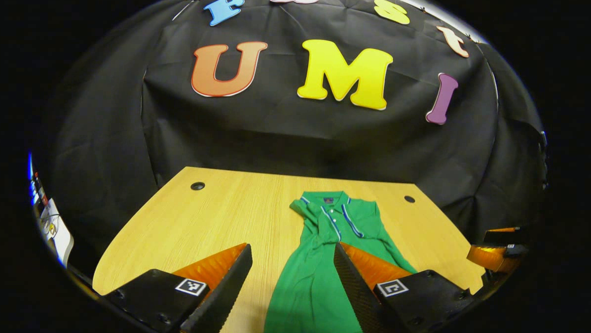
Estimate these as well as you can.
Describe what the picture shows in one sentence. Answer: A green collared garment lies on a pale wooden table in front of a black backdrop decorated with colourful letters, with two gripper fingers in the foreground.
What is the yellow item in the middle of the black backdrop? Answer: It is a large letter M.
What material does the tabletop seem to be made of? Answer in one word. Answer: Wood
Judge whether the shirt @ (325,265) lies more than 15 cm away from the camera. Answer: yes
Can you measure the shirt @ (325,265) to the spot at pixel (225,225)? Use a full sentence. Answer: The spot at pixel (225,225) lies at a distance from the shirt @ (325,265) of about 24.3 cm.
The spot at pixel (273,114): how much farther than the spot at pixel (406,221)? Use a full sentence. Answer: The front-to-back separation from the spot at pixel (406,221) back to the spot at pixel (273,114) is 13.4 cm.
